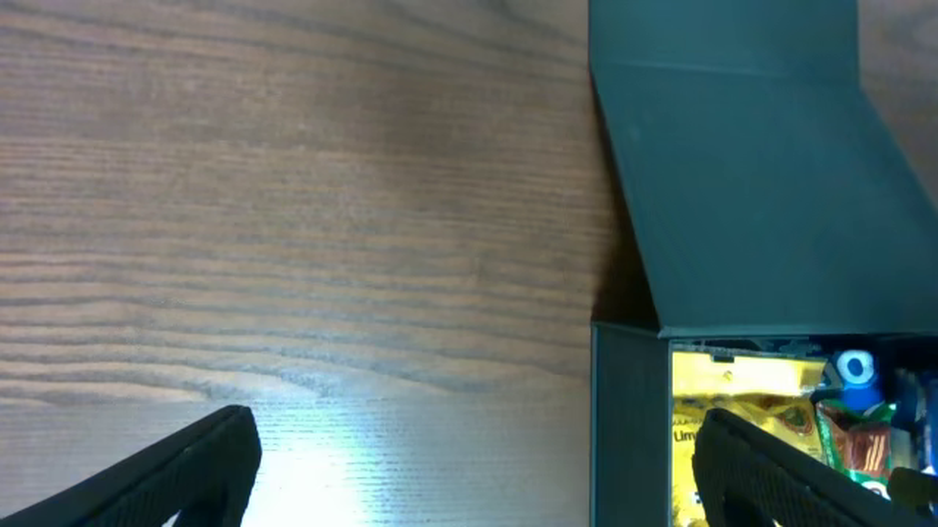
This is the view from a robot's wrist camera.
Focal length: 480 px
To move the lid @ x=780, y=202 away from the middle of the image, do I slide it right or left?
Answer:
right
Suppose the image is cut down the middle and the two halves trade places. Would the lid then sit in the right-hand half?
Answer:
no
